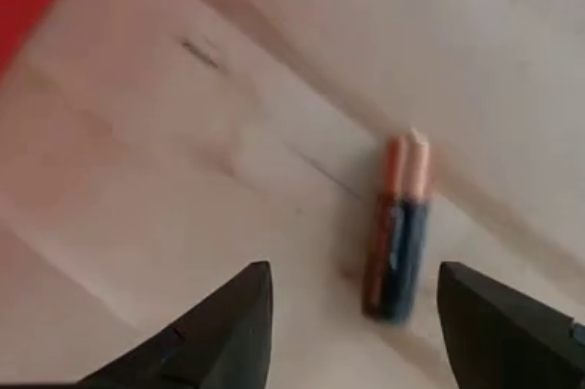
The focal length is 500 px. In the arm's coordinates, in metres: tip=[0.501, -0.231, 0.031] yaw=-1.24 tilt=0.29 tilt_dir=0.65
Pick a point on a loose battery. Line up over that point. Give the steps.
Loose battery: pixel (395, 228)
Going straight down, the gripper lands at: (367, 263)
Gap right in the image ≈ 0.007 m
Gap up in the image ≈ 0.009 m
Image right, in the arm's axes = (cos(yaw), sin(yaw)) = (cos(-1.24), sin(-1.24)) = (0.325, -0.946)
Image up, in the arm's axes = (-sin(yaw), cos(yaw)) = (0.946, 0.325)
Move = gap right × image right + gap up × image up = 0.007 × (0.325, -0.946) + 0.009 × (0.946, 0.325) = (0.011, -0.004) m
New position = tip + move = (0.501, -0.231) + (0.011, -0.004) = (0.512, -0.235) m
Length of the move = √(0.011² + (-0.004)²) = 0.012 m
Lined up before moving (within 0.02 m)? 0.012 < 0.02, so yes
